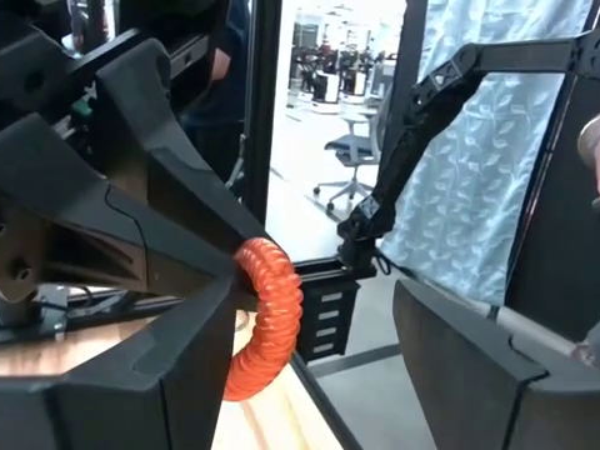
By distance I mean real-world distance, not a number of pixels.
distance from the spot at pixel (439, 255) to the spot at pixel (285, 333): 316.0cm
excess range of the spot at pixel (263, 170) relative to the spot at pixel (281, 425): 14.6cm
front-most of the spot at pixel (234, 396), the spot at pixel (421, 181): the spot at pixel (234, 396)
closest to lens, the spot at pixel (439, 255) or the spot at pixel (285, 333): the spot at pixel (285, 333)
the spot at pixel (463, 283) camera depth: 292.8cm
